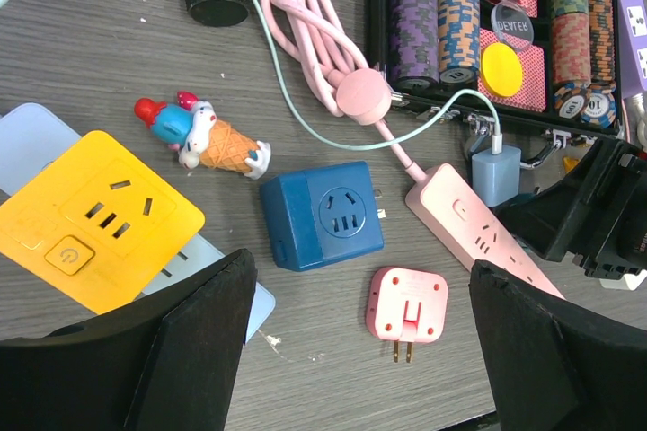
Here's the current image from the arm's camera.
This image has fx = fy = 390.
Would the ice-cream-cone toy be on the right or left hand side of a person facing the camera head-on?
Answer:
Right.
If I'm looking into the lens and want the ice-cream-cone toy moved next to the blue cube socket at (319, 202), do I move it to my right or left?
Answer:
Left.
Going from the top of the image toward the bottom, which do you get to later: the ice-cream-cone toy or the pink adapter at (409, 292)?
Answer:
The pink adapter.
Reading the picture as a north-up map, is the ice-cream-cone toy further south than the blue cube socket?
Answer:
No.
